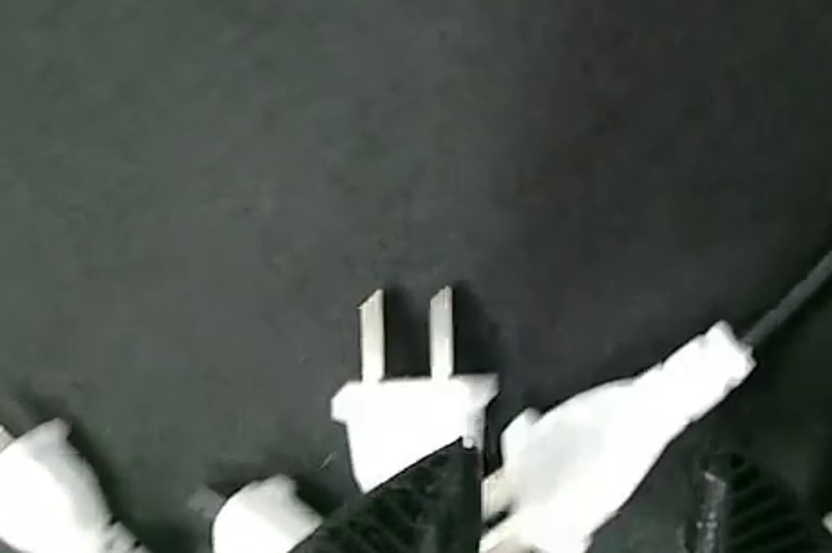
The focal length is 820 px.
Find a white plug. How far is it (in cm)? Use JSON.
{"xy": [576, 461], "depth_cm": 13.0}
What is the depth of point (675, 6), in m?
0.109
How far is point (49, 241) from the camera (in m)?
0.158
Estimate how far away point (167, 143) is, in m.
0.142
